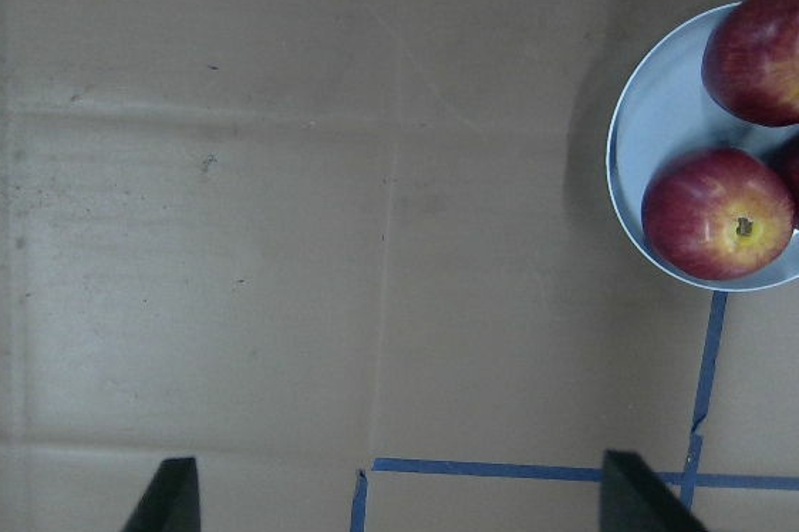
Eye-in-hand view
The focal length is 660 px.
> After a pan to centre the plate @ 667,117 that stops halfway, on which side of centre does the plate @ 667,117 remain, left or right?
right
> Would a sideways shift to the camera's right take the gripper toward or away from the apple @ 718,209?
toward
